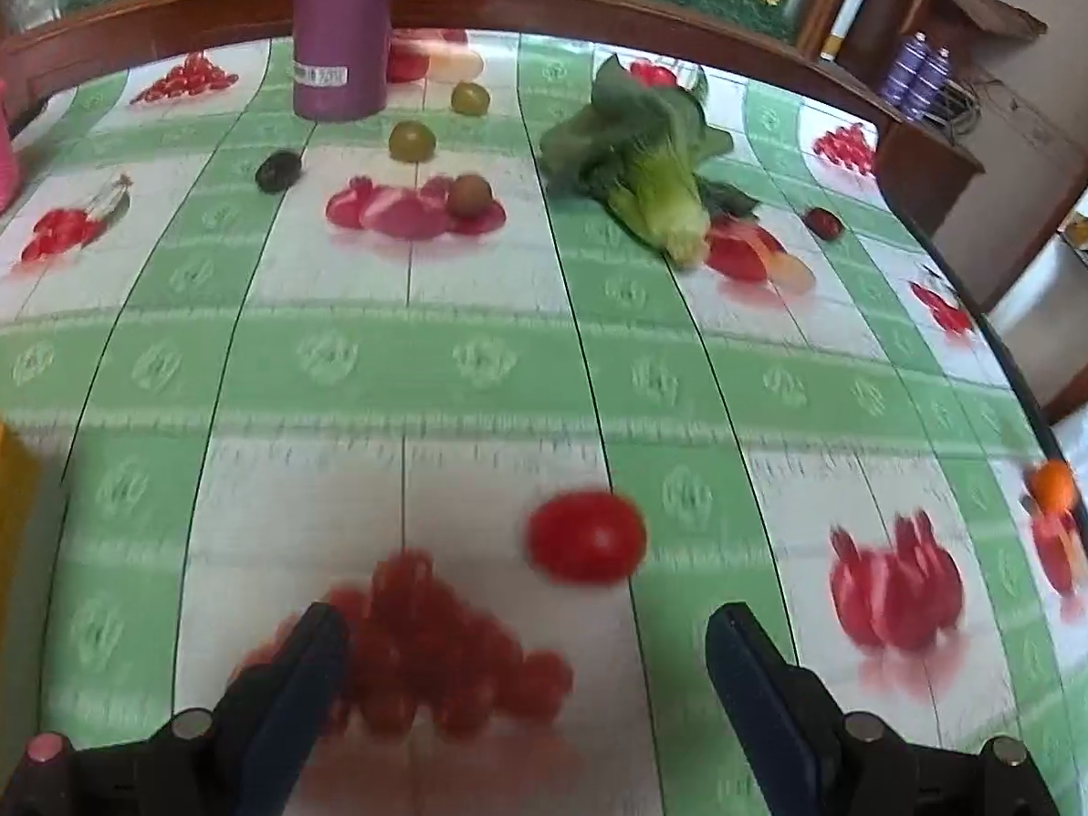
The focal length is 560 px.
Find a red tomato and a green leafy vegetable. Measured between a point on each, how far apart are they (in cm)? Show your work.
Red tomato: at (587, 537), depth ~ 14.6 cm
Green leafy vegetable: at (649, 174), depth ~ 24.4 cm
Offset across the image ~ 16.5 cm
Depth offset = 24.4 - 14.6 = 9.8 cm
Distance = sqrt(offset across the image**2 + depth offset**2) = sqrt(16.5**2 + 9.8**2) = 19.2 cm
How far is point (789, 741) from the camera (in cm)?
7.2
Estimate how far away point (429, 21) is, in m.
0.789
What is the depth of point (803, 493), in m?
0.202
